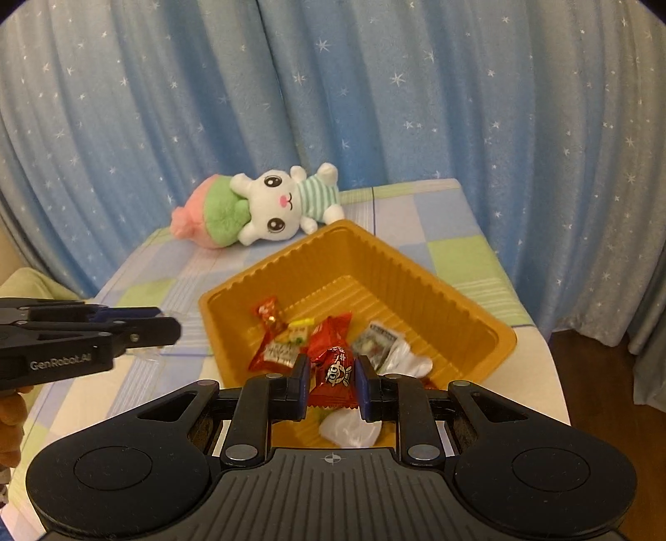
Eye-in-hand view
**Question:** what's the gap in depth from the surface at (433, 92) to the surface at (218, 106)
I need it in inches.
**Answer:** The surface at (218, 106) is 5.9 inches farther back.

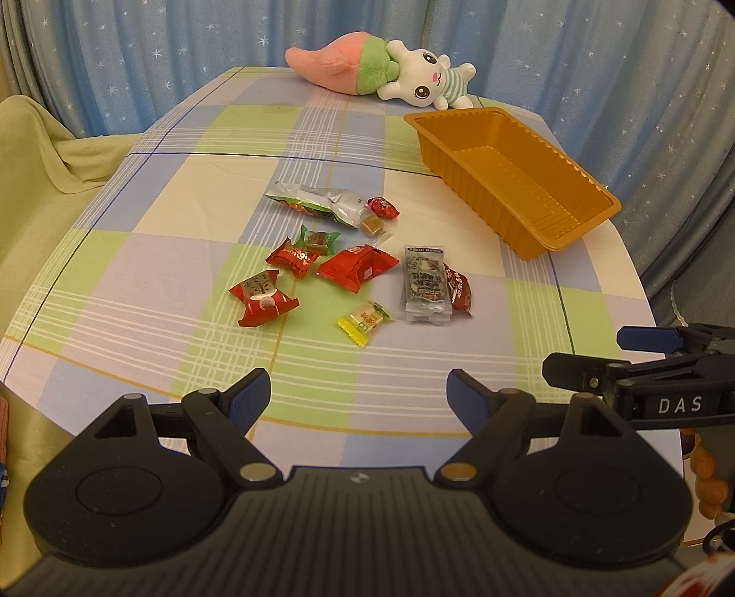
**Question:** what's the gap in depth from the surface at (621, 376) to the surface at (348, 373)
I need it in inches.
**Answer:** The surface at (348, 373) is 5.9 inches farther back.

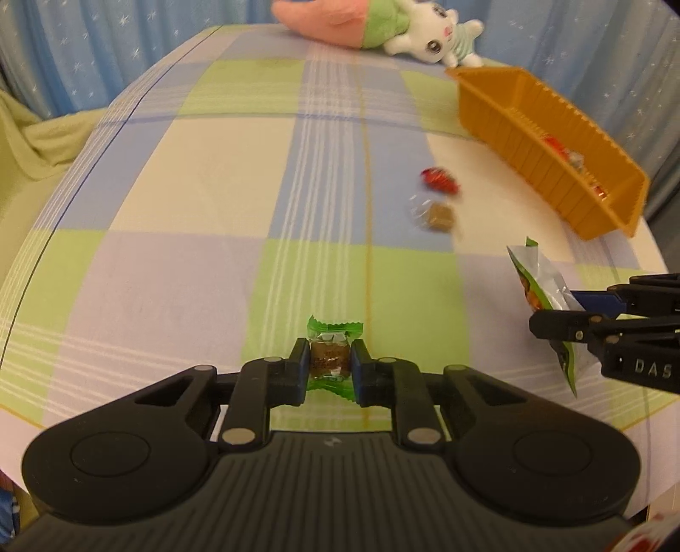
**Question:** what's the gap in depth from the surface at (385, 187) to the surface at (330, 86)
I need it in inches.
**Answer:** The surface at (330, 86) is 3.7 inches farther back.

